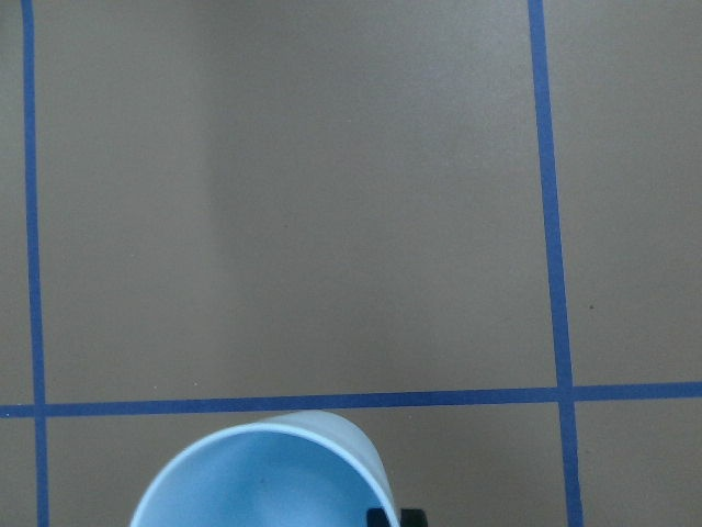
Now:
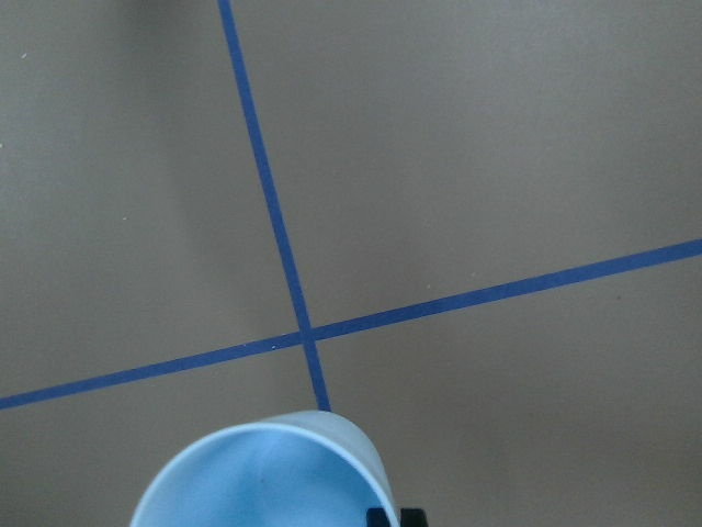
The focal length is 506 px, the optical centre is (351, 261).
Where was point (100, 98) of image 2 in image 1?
out of view
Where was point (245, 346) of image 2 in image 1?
out of view
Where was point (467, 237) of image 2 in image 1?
[198, 348]
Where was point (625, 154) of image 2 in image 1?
[343, 301]
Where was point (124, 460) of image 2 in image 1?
out of view
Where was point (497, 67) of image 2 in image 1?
[253, 195]
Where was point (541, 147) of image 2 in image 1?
[275, 279]
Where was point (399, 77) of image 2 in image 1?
[168, 183]
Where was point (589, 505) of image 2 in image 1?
out of view
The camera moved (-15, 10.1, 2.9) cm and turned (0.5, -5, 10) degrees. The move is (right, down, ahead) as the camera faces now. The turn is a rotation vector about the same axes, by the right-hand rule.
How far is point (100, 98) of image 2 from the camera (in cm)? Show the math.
Same point in image 1: out of view, so can't triangulate
Estimated depth ≈ 43.5 cm
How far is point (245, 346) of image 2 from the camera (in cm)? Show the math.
Same point in image 1: out of view, so can't triangulate
Estimated depth ≈ 39.6 cm
